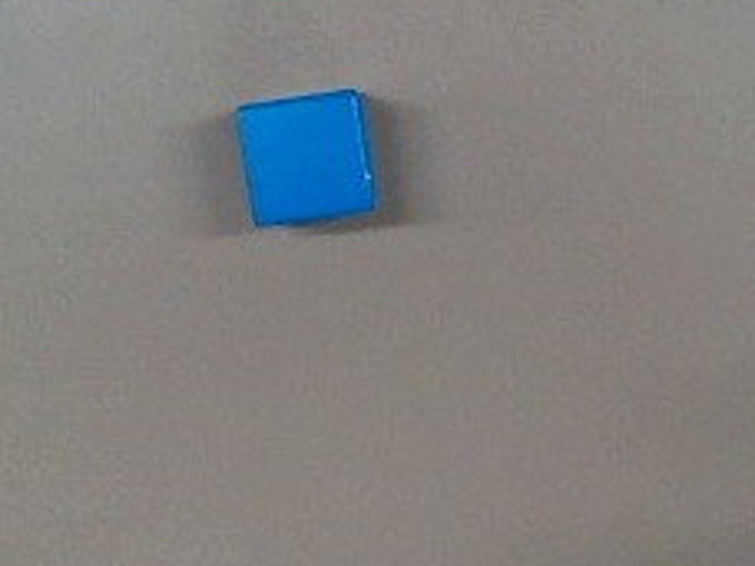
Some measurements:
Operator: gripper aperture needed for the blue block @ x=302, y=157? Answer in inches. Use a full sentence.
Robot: The blue block @ x=302, y=157 measures 2.1 in across.
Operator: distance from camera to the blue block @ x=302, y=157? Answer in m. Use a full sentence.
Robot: The blue block @ x=302, y=157 lies at roughly 0.517 m from the camera.
